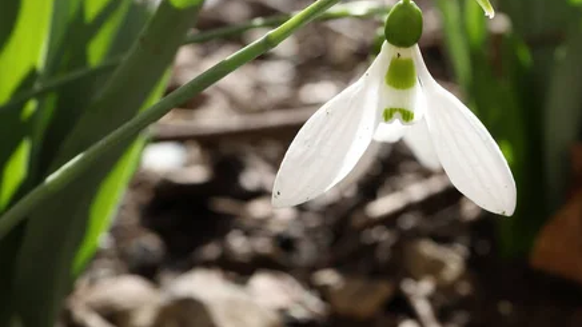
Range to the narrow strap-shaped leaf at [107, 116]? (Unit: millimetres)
Roughly 288 millimetres from the viewpoint.
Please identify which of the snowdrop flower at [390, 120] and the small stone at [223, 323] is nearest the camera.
the snowdrop flower
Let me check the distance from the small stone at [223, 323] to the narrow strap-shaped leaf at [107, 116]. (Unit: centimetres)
My estimate is 8.4 centimetres.
